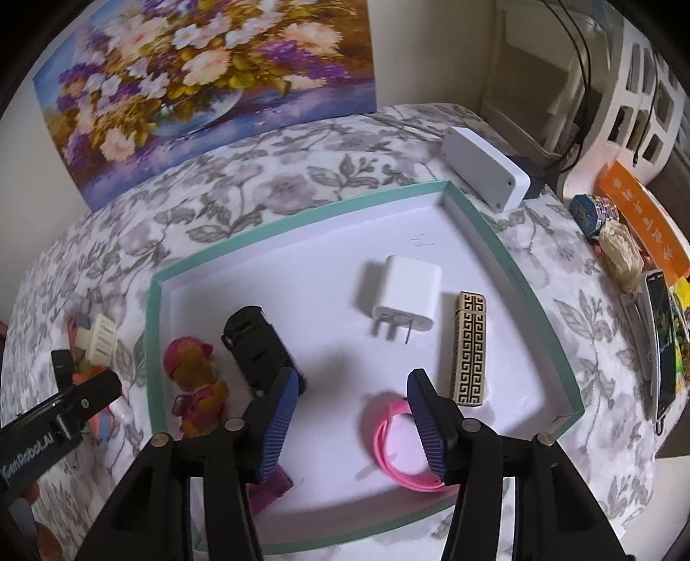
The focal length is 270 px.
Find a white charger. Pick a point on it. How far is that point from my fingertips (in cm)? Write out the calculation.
Where the fingertips would meet: pixel (351, 377), depth ≈ 12.9 cm
White charger: pixel (405, 294), depth ≈ 17.0 cm
Forward = object depth − fingertip depth = 17.0 − 12.9 = 4.1 cm
Right of the fingertips ≈ 3.5 cm
Down from the fingertips ≈ -4.3 cm
Straight-line distance = √(forward² + right² + down²) = √(4.1² + 3.5² + (-4.3)²) = 6.9 cm
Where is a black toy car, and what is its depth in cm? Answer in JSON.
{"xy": [258, 345], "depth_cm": 16.2}
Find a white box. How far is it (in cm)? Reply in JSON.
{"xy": [483, 172], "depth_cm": 22.8}
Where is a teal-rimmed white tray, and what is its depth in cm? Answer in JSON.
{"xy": [309, 248], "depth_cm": 22.4}
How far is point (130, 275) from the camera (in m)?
0.234
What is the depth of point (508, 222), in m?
0.232
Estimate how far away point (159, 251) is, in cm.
24.6
